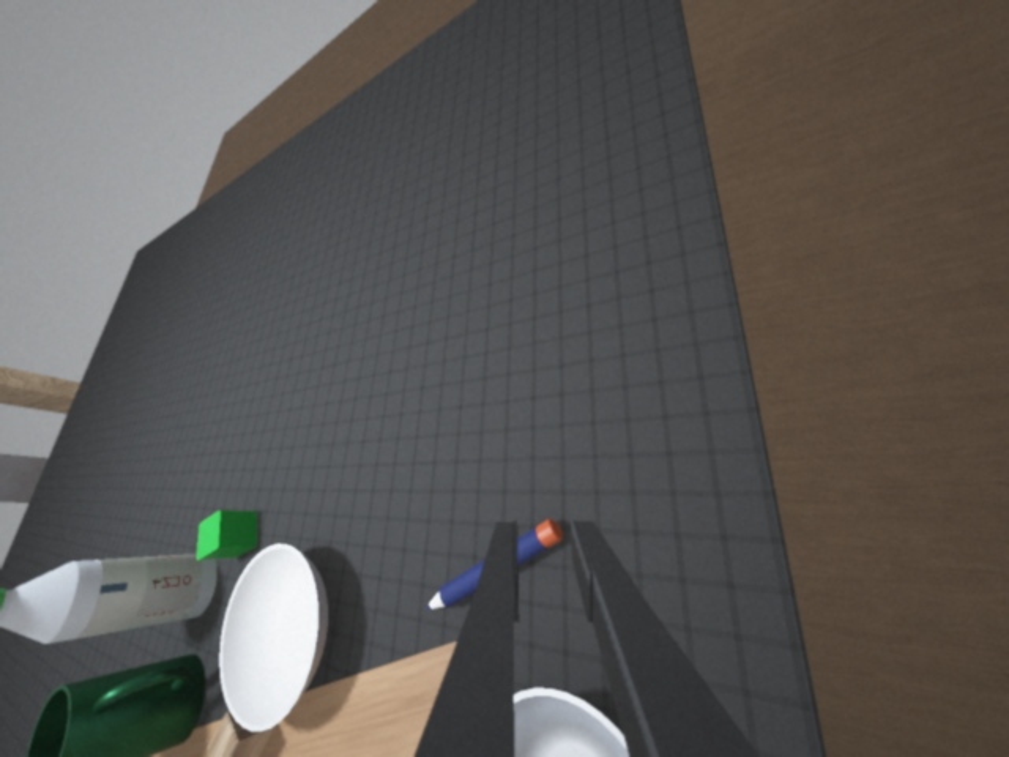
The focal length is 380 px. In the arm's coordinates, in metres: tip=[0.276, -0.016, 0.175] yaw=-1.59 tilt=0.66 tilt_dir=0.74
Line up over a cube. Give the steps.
Cube: pixel (227, 535)
Going straight down, the gripper lands at: (623, 532)
Error right in the picture: about -0.402 m
Error up in the picture: about -0.006 m
Picture right, in the arm's axes = (cos(yaw), sin(yaw)) = (cos(-1.59), sin(-1.59)) = (-0.019, -1.000)
Picture up, in the arm's axes = (-sin(yaw), cos(yaw)) = (1.000, -0.019)
Move = error right * picture right + error up * picture up = -0.402 * (-0.019, -1.000) + (-0.006) * (1.000, -0.019) = (0.002, 0.402) m
New position = tip + move = (0.276, -0.016) + (0.002, 0.402) = (0.278, 0.386) m
Distance to move = sqrt(0.002^2 + 0.402^2) = 0.402 m
Lined up before moving (within 0.02 m)? 0.402 >= 0.02, so no
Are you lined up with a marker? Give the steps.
Marker: pixel (527, 551)
Going straight down, the gripper lands at: (623, 532)
Error right in the picture: about -0.061 m
Error up in the picture: about -0.012 m
Picture right, in the arm's axes = (cos(yaw), sin(yaw)) = (cos(-1.59), sin(-1.59)) = (-0.019, -1.000)
Picture up, in the arm's axes = (-sin(yaw), cos(yaw)) = (1.000, -0.019)
Move = error right * picture right + error up * picture up = -0.061 * (-0.019, -1.000) + (-0.012) * (1.000, -0.019) = (-0.011, 0.061) m
New position = tip + move = (0.276, -0.016) + (-0.011, 0.061) = (0.265, 0.045) m
Distance to move = sqrt((-0.011)^2 + 0.061^2) = 0.062 m
Lined up (within 0.02 m)? 0.062 >= 0.02, so no
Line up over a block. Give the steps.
Block: pixel (238, 740)
Going straight down, the gripper lands at: (623, 532)
Error right in the picture: about -0.309 m
Error up in the picture: about -0.155 m
Picture right, in the arm's axes = (cos(yaw), sin(yaw)) = (cos(-1.59), sin(-1.59)) = (-0.019, -1.000)
Picture up, in the arm's axes = (-sin(yaw), cos(yaw)) = (1.000, -0.019)
Move = error right * picture right + error up * picture up = -0.309 * (-0.019, -1.000) + (-0.155) * (1.000, -0.019) = (-0.149, 0.312) m
New position = tip + move = (0.276, -0.016) + (-0.149, 0.312) = (0.127, 0.296) m
Distance to move = sqrt((-0.149)^2 + 0.312^2) = 0.346 m
Lined up before moving (within 0.02 m)? 0.346 >= 0.02, so no
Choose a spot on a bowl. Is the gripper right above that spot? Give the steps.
Bowl: pixel (271, 636)
Going straight down, the gripper lands at: (623, 532)
Error right in the picture: about -0.333 m
Error up in the picture: about -0.093 m
Picture right, in the arm's axes = (cos(yaw), sin(yaw)) = (cos(-1.59), sin(-1.59)) = (-0.019, -1.000)
Picture up, in the arm's axes = (-sin(yaw), cos(yaw)) = (1.000, -0.019)
Move = error right * picture right + error up * picture up = -0.333 * (-0.019, -1.000) + (-0.093) * (1.000, -0.019) = (-0.087, 0.335) m
New position = tip + move = (0.276, -0.016) + (-0.087, 0.335) = (0.189, 0.319) m
Distance to move = sqrt((-0.087)^2 + 0.335^2) = 0.346 m
Lined up (within 0.02 m)? 0.346 >= 0.02, so no
